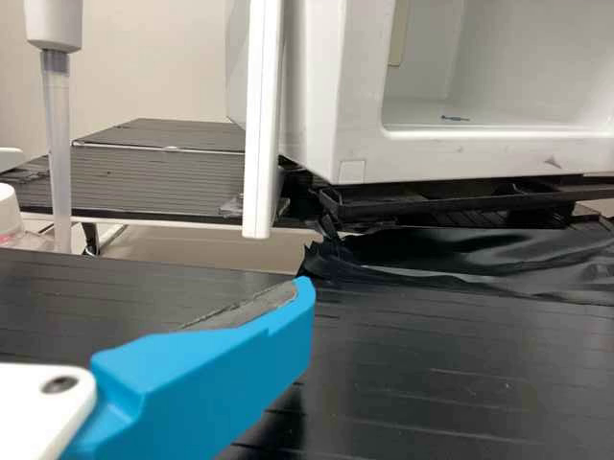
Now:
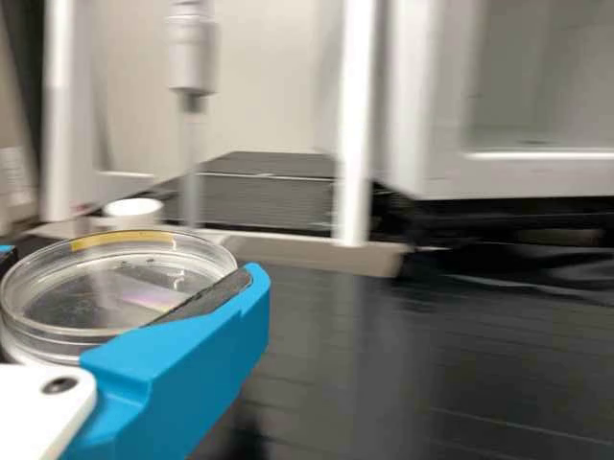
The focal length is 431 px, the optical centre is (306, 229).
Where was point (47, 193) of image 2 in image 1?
out of view
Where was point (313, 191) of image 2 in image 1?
[227, 167]
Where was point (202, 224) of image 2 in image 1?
[83, 211]
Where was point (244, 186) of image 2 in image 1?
[144, 161]
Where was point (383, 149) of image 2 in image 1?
[293, 123]
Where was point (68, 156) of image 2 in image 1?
out of view
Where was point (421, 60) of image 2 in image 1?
[332, 19]
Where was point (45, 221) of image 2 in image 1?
out of view
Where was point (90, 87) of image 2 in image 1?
out of view
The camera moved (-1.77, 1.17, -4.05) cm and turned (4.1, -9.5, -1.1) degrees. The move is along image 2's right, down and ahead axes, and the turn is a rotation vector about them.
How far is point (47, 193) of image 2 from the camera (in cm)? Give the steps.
Same point in image 1: out of view, so can't triangulate
Estimated depth ≈ 38.4 cm
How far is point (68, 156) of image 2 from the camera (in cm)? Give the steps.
Same point in image 1: out of view, so can't triangulate
Estimated depth ≈ 38.5 cm
